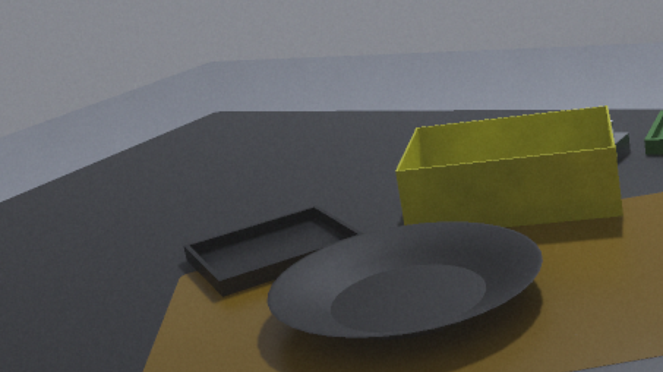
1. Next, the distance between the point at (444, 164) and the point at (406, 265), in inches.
8.7 inches
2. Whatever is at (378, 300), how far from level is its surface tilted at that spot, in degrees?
0°
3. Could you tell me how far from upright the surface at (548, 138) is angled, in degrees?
0°
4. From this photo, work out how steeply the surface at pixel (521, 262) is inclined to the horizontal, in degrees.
27°
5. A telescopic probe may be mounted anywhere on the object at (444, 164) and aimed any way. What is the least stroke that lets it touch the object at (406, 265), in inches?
1.3 inches
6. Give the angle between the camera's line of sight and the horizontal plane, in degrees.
17°
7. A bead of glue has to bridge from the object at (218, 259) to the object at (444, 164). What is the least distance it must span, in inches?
1.5 inches
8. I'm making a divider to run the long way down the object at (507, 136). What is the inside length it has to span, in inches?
7.4 inches
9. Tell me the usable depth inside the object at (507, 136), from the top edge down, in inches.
2.4 inches
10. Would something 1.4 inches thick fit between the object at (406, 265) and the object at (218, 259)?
No
